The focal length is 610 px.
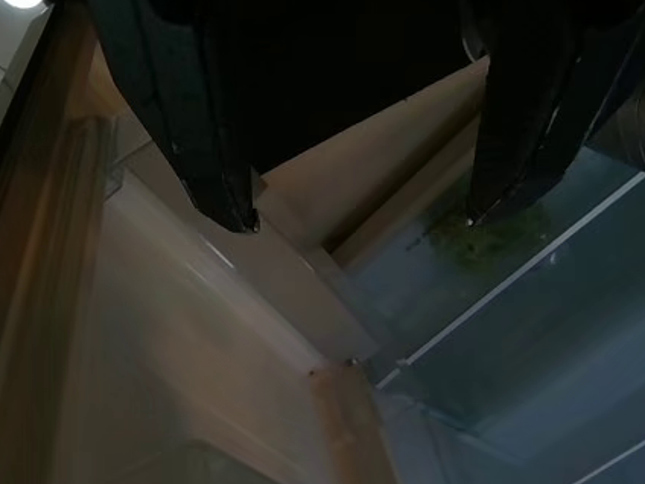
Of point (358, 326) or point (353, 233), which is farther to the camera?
point (353, 233)

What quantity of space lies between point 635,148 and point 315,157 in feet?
1.939

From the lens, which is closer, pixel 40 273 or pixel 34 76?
pixel 40 273

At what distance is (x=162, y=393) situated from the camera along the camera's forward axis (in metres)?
0.380

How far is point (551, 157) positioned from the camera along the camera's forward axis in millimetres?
84

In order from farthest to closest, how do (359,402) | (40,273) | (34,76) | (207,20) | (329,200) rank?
(329,200) > (359,402) > (34,76) > (40,273) > (207,20)

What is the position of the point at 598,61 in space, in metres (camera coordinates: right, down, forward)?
(0.032, -0.021, 0.071)

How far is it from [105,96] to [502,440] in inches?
25.92

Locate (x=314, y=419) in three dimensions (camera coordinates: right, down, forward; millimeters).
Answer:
(-9, 196, 650)

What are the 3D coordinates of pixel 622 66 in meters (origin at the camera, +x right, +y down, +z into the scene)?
(0.035, -0.020, 0.072)

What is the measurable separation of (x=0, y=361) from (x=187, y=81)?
23.9 cm

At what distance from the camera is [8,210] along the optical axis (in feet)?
1.113

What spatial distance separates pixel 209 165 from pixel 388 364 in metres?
0.705

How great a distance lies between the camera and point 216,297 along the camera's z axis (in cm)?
59.7

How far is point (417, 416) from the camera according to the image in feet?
2.761

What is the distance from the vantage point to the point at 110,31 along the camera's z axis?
0.072 metres

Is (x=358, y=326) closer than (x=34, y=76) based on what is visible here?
No

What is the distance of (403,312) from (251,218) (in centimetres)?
76.2

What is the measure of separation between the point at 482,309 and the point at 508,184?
2.306 feet

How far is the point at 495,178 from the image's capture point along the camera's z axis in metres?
0.091

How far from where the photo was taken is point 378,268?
0.901 metres

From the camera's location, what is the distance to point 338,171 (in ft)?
3.019

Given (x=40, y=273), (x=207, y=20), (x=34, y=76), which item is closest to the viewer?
(x=207, y=20)
